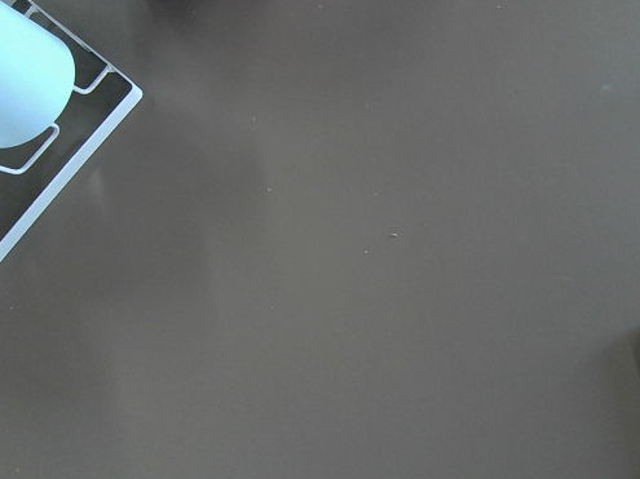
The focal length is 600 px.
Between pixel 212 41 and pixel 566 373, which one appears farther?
pixel 212 41

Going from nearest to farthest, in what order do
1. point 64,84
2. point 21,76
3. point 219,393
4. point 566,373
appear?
point 21,76 < point 64,84 < point 566,373 < point 219,393

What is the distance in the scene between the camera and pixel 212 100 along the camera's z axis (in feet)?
1.398

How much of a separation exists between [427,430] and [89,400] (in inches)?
8.77

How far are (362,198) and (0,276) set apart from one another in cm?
25.7

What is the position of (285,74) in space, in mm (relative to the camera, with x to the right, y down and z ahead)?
(-24, -116, 421)

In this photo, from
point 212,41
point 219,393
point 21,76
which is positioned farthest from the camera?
point 212,41

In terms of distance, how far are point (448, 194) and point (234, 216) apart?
5.71 inches

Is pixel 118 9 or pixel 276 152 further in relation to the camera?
pixel 118 9

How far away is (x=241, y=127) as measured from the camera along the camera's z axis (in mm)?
421

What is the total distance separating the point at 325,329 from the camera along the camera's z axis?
15.60 inches

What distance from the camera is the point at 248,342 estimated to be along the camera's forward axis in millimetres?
402

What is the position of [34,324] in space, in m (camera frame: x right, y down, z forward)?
(-0.195, 0.058, 0.423)

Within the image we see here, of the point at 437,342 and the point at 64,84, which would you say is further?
the point at 437,342

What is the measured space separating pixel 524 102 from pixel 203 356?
0.274 meters

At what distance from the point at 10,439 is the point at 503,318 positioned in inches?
13.20

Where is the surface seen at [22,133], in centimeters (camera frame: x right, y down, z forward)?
(-16.0, -5.7, 33.2)

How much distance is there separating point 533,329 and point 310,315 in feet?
0.470

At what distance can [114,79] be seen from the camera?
17.00 inches

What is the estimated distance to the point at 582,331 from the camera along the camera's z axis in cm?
37.5

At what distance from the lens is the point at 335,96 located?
41.5cm

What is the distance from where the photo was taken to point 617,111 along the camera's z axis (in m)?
0.388

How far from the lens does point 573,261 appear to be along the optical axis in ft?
1.248
